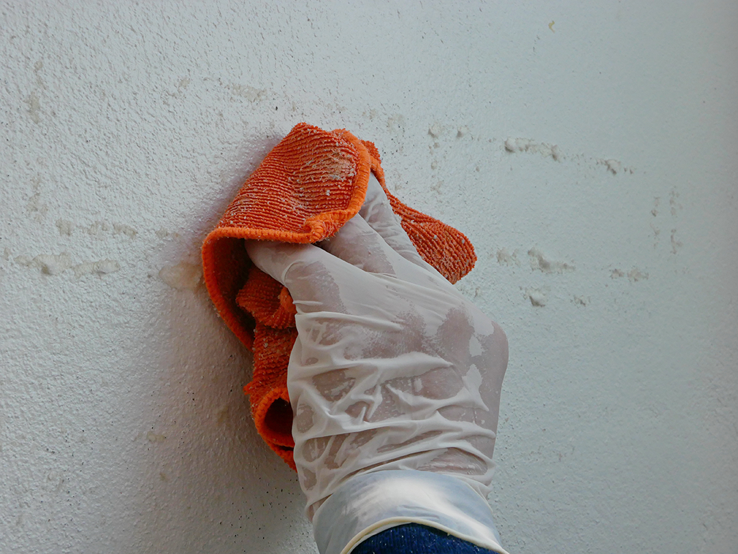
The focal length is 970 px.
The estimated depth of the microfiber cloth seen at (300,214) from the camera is 45.3 cm.
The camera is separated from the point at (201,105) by 47.8 cm.
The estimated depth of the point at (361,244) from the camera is 45.4 cm.
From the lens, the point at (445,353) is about 44.7 cm away.
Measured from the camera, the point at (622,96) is 66.2 cm away.
